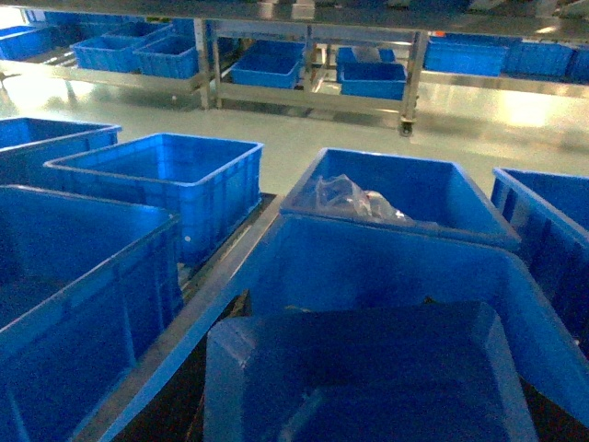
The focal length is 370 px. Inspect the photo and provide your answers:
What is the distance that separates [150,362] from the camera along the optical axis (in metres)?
0.46

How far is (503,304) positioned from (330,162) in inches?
24.08

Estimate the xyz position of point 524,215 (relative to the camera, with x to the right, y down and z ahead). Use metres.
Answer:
(0.436, -0.028, 0.724)

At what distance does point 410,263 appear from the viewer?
52.3 cm

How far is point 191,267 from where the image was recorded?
0.70 metres

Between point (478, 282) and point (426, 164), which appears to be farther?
point (426, 164)

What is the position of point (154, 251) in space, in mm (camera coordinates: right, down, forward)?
(-186, 27, 469)

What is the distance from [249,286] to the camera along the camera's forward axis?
40.9 centimetres

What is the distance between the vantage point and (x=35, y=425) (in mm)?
327

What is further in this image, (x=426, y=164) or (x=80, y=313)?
(x=426, y=164)

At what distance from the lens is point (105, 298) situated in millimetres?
393

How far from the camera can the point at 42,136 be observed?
43.66 inches

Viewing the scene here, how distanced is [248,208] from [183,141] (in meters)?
0.28

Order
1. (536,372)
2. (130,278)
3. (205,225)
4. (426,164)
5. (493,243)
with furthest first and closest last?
(426,164), (205,225), (493,243), (130,278), (536,372)

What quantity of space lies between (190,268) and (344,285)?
0.995 ft

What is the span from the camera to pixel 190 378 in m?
0.07

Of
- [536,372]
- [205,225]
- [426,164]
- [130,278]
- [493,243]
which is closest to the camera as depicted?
[536,372]

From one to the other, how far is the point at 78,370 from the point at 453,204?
0.77 meters

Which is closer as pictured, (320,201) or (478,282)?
(478,282)

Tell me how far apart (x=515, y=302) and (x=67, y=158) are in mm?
815

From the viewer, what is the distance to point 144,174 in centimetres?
97.4

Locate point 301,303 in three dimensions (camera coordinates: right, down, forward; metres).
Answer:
(-0.001, 0.116, 0.586)

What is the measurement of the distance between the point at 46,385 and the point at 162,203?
37.2 centimetres
